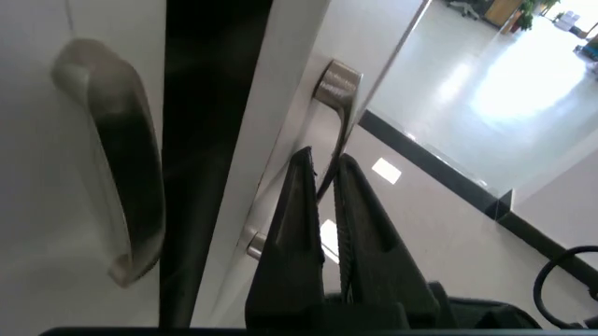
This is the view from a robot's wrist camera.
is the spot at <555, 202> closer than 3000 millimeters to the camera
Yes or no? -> Yes.
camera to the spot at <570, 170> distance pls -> About 1097 millimeters.
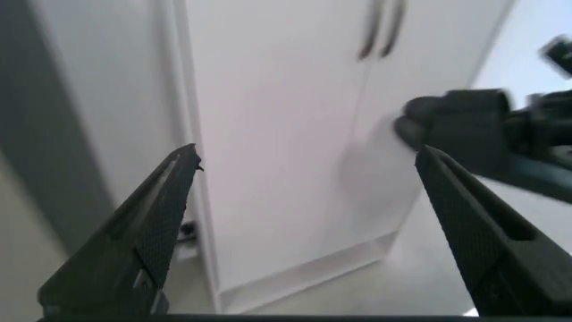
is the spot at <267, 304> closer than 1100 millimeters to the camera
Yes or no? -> Yes.
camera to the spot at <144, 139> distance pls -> About 555 millimeters.
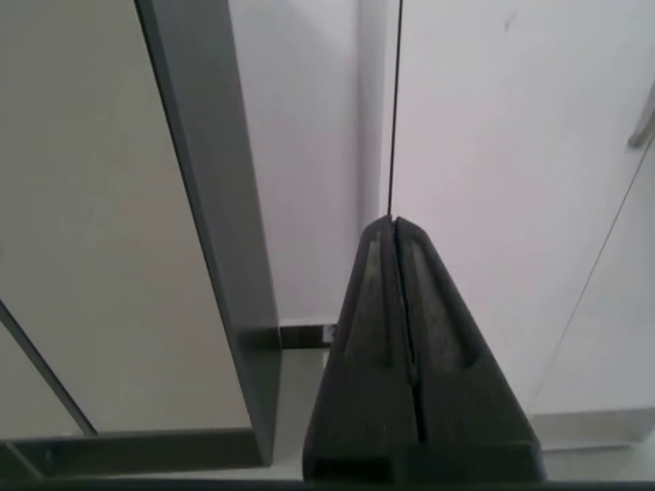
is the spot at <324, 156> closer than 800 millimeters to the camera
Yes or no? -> Yes.
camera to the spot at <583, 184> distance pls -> About 399 millimeters.
